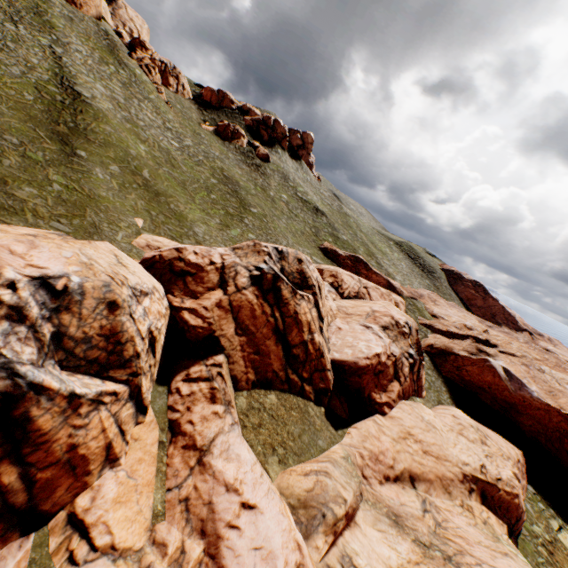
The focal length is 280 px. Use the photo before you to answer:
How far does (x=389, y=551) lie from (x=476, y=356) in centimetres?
3003

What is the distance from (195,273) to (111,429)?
10410 millimetres

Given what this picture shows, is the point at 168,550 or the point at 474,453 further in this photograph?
the point at 474,453

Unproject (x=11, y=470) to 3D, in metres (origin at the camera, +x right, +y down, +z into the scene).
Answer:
(-8.77, 6.02, 9.16)

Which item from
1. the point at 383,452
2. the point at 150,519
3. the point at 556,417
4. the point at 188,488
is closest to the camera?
the point at 150,519

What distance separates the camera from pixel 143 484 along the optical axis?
12648mm

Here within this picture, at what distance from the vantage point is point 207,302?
1891 cm

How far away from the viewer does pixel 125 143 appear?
30.5 metres

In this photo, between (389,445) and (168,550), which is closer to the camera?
(168,550)

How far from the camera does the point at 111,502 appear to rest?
11469mm

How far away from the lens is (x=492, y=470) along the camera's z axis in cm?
2319

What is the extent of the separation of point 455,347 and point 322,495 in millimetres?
33957

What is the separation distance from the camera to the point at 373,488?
1892cm

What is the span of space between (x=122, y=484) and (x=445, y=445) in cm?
2440

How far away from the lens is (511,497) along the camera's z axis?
21.9 m

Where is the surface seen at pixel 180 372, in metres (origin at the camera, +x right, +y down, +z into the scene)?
(-6.25, 5.34, 17.17)

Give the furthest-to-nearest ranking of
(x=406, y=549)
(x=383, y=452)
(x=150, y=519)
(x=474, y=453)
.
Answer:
1. (x=474, y=453)
2. (x=383, y=452)
3. (x=406, y=549)
4. (x=150, y=519)

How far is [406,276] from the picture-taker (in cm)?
6397

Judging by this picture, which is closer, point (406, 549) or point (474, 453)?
point (406, 549)

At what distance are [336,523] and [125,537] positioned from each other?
9.49 metres

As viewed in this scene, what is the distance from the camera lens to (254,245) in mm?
24312

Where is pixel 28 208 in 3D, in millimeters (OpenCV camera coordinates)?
(-17351, -5160, 19312)

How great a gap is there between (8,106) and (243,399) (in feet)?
102
